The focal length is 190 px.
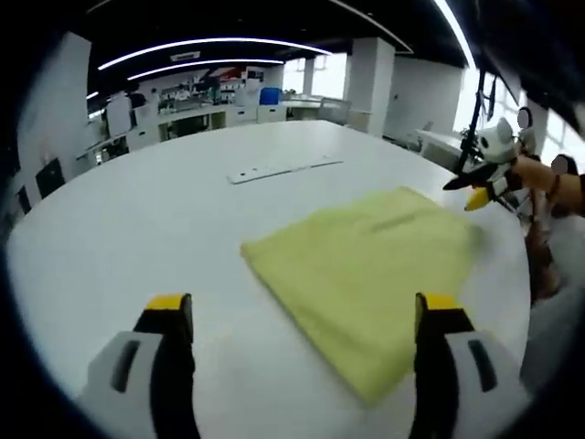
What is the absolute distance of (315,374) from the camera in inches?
4.57

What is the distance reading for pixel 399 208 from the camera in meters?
0.315

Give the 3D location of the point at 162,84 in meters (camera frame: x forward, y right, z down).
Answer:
(3.577, -4.137, -3.921)

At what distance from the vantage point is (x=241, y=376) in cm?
10.8

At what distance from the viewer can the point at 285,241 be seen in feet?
0.771

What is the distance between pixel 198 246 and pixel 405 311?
0.252 m

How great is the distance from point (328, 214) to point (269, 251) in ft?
0.364

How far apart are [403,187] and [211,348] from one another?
1.469ft

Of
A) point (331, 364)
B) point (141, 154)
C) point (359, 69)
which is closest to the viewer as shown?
point (331, 364)

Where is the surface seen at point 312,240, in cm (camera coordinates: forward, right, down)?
(24.0, 1.3, 2.9)

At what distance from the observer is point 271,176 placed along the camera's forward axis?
1.289ft

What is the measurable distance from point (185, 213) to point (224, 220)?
7.7cm

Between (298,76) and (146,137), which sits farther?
(298,76)

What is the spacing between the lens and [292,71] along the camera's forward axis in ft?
17.229

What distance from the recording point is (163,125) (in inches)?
64.77

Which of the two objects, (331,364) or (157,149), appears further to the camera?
(157,149)

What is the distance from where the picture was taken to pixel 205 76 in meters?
4.249
